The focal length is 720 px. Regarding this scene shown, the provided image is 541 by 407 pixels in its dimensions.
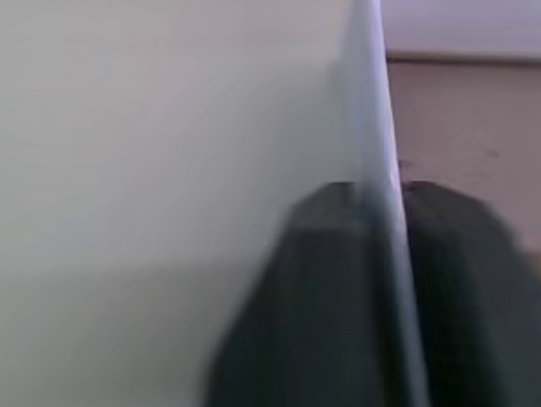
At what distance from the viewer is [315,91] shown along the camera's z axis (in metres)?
0.118

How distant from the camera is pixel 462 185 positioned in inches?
4.09

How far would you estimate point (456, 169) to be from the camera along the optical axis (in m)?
0.105

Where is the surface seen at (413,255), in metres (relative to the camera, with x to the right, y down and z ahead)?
(0.015, 0.005, 0.076)

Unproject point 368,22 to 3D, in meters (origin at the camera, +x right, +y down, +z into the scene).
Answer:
(0.014, -0.026, 0.100)

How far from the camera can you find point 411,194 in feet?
0.273

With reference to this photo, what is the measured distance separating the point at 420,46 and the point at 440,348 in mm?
60

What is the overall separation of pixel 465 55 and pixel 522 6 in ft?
0.039

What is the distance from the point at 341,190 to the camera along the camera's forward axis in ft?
0.287

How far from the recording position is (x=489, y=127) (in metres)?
0.109

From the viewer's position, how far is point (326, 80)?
11.9 centimetres

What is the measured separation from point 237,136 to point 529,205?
0.150ft

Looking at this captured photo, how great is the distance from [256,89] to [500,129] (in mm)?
40

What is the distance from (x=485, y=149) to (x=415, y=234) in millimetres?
37

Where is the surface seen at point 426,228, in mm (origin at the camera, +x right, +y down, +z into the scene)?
(17, 3, 76)

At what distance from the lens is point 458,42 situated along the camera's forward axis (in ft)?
0.365

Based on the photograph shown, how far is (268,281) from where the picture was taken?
0.073 meters
